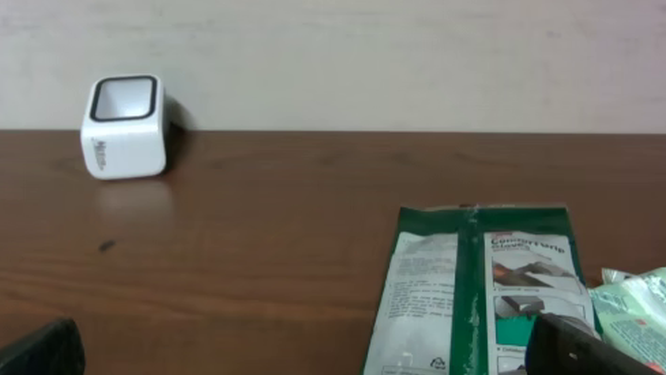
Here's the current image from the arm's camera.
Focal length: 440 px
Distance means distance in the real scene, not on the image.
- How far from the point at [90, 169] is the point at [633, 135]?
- 68.8 cm
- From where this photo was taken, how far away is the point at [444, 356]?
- 25.3 cm
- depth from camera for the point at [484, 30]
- 55.1 cm
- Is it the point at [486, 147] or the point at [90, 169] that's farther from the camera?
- the point at [486, 147]
